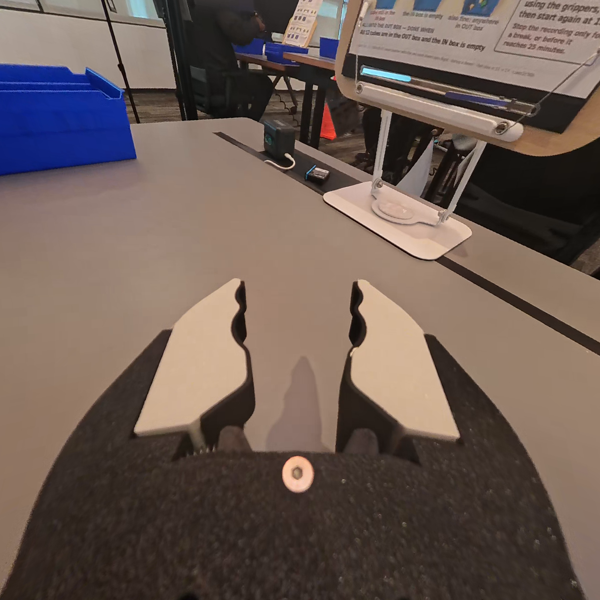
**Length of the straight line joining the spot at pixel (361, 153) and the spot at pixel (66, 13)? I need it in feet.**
13.1

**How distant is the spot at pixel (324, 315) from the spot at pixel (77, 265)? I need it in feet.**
0.9

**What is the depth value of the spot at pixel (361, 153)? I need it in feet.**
9.9

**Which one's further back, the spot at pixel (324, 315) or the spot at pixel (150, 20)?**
spot at pixel (150, 20)

